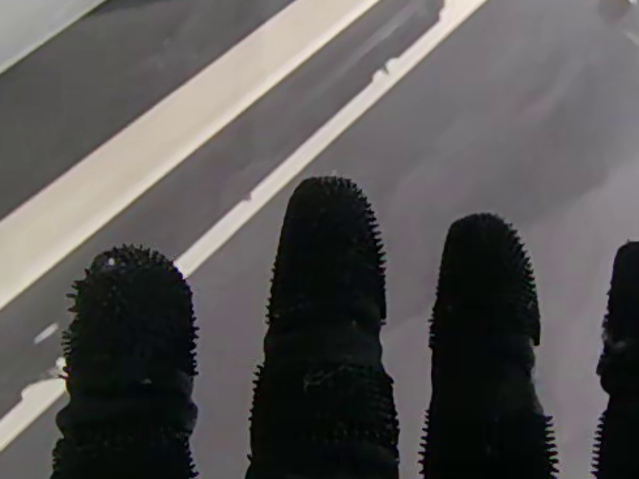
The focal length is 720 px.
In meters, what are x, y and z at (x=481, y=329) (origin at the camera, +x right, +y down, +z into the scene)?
(0.025, 0.014, 0.107)

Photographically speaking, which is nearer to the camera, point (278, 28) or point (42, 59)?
point (42, 59)

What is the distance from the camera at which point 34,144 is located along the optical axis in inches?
19.28

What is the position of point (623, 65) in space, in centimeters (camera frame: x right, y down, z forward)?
(31.3, -18.0, 69.0)

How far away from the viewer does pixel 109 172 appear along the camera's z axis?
50.2 cm

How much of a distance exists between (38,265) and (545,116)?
0.430 m

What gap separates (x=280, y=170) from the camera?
54.5 cm

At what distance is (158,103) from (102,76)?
38 mm

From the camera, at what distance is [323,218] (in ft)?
0.347

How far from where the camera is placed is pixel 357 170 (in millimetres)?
567

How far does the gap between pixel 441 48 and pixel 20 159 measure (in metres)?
0.333

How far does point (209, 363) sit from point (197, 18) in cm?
24.5

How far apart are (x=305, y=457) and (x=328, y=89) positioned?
0.501 metres

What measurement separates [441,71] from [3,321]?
37.4 cm

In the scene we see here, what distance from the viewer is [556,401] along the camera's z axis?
0.593 metres

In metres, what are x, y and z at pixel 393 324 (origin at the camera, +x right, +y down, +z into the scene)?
(0.060, 0.066, 0.555)

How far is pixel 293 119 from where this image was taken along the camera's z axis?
55.5 cm

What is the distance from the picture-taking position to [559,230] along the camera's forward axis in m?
0.627

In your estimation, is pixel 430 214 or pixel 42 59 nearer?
pixel 42 59

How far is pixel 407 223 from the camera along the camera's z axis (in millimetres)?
574
